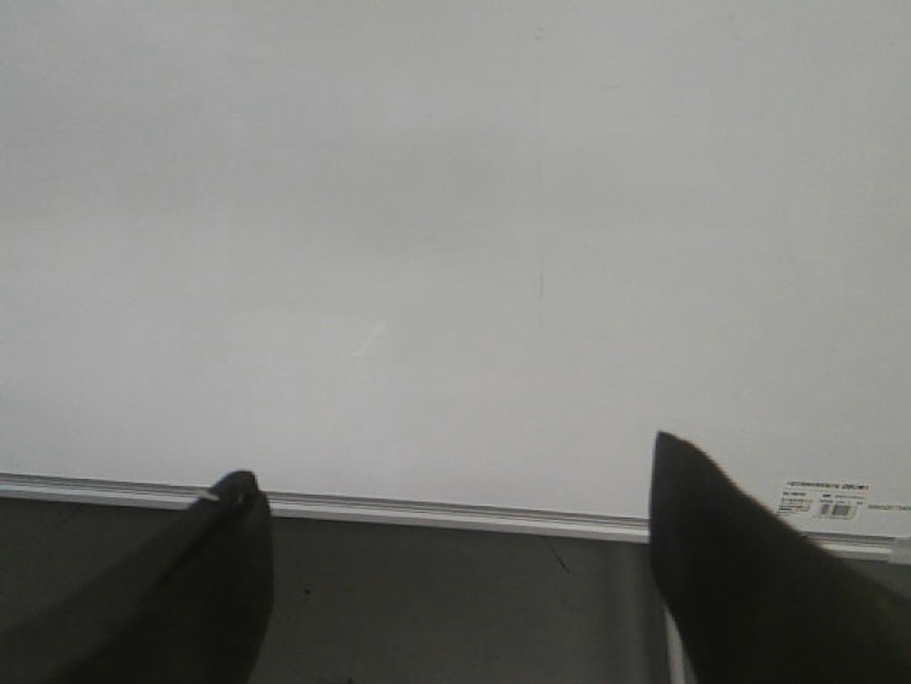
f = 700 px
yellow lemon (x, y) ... yellow lemon not visible
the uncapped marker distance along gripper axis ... not in frame
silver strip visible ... yes
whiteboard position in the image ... (457, 214)
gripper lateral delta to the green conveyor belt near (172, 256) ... not in the image
